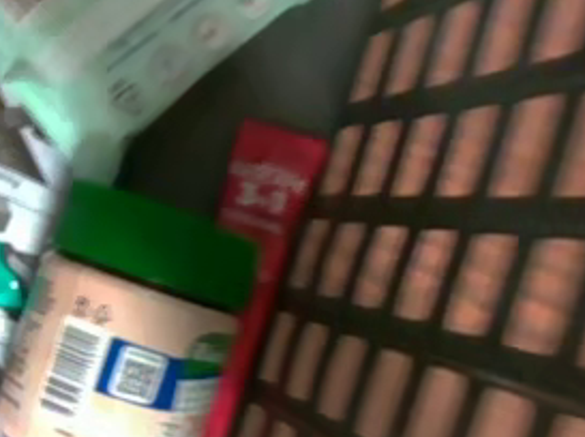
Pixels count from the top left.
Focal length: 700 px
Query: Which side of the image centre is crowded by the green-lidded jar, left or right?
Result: Left
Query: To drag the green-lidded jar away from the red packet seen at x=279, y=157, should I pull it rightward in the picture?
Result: No
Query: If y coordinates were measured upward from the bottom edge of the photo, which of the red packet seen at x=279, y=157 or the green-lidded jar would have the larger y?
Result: The red packet
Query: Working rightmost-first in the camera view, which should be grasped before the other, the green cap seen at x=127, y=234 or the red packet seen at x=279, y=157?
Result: The red packet
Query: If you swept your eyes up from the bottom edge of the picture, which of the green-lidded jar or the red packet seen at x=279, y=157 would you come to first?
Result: The green-lidded jar
